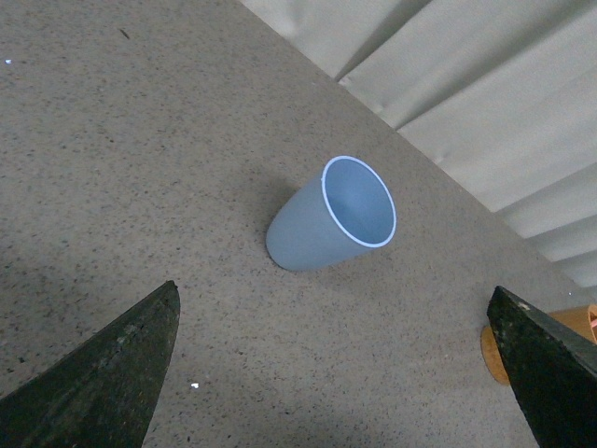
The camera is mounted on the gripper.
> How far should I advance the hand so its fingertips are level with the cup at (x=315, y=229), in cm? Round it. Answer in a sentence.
Along the gripper's pointing direction, the cup at (x=315, y=229) lies ahead of the fingertips by 16 cm.
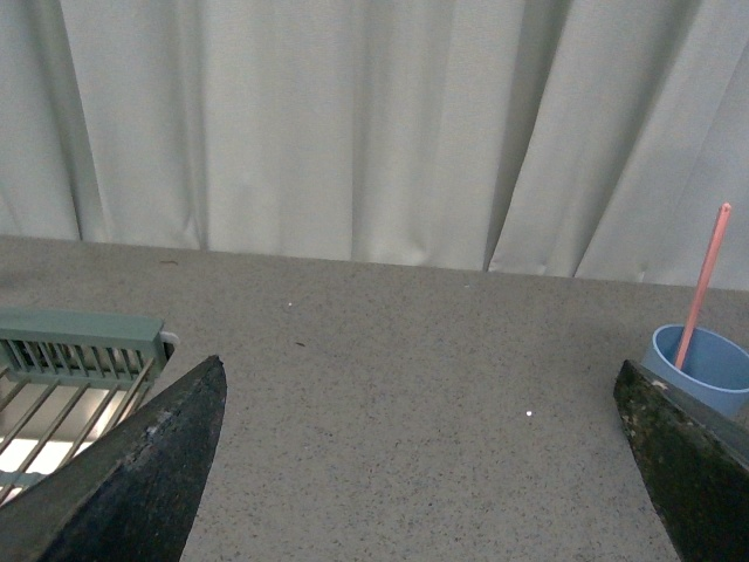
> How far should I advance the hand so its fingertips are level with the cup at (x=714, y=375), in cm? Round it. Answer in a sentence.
Along the gripper's pointing direction, the cup at (x=714, y=375) lies ahead of the fingertips by 24 cm.
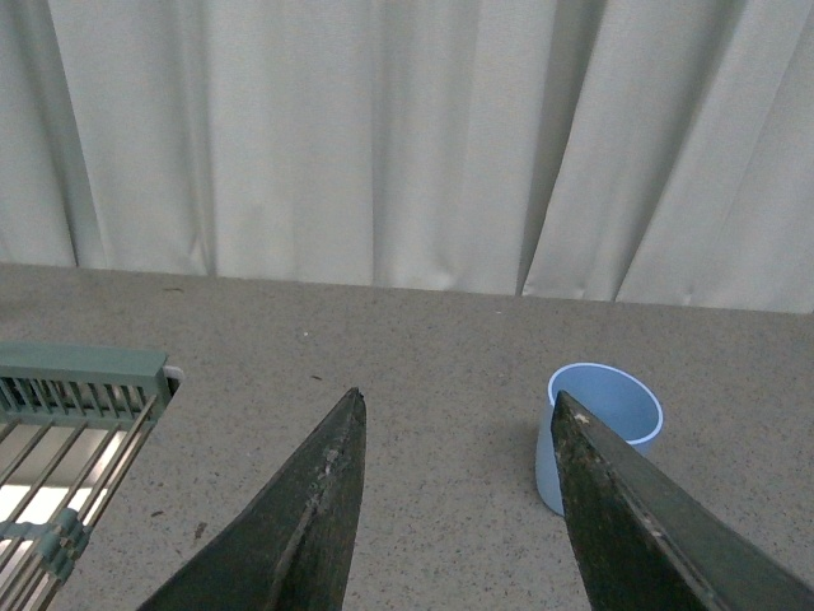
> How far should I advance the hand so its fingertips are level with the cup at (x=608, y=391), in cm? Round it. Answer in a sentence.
Along the gripper's pointing direction, the cup at (x=608, y=391) lies ahead of the fingertips by 23 cm.
